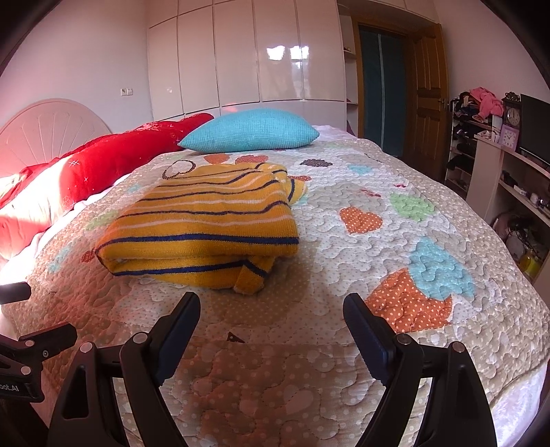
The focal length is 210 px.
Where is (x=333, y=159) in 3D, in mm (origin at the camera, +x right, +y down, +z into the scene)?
(158, -197, 491)

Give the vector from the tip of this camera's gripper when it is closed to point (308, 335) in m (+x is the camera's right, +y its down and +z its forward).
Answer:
(0.025, 0.031, 0.003)

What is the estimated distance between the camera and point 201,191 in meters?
0.227

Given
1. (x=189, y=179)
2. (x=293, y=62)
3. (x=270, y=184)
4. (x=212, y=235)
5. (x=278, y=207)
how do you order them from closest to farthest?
(x=212, y=235) → (x=278, y=207) → (x=270, y=184) → (x=189, y=179) → (x=293, y=62)

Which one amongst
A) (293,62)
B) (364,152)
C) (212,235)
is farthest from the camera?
(293,62)

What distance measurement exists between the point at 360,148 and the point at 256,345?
0.654 meters

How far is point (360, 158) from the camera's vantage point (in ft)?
1.537

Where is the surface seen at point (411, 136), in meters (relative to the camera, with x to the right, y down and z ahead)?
(1.977, -1.424, 2.251)

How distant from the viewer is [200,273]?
0.545 feet

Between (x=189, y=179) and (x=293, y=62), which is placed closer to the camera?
(x=189, y=179)

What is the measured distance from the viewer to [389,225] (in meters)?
0.234

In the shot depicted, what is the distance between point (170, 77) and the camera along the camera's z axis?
1.622m

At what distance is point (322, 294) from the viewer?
0.532 ft

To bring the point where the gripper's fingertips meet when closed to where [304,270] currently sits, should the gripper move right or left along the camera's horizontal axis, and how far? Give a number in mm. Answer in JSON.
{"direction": "right", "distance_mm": 28}

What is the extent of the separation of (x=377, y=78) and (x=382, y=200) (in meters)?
3.123

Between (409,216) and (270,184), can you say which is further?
(409,216)

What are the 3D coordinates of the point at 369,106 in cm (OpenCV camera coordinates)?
(138.9, -185.9, 233.8)

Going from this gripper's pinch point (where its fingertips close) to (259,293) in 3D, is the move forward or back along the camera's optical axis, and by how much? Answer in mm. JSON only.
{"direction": "forward", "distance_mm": 40}

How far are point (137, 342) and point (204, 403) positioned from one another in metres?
0.066

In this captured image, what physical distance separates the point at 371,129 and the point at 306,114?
1383 mm

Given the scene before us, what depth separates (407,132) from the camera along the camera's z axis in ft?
7.682

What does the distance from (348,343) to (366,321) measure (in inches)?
2.27

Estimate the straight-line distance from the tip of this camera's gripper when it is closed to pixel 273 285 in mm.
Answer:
46

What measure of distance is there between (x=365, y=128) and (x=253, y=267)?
3.171m

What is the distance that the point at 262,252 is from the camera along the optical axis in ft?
0.514

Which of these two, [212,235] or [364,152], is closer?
[212,235]

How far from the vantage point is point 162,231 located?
0.531 ft
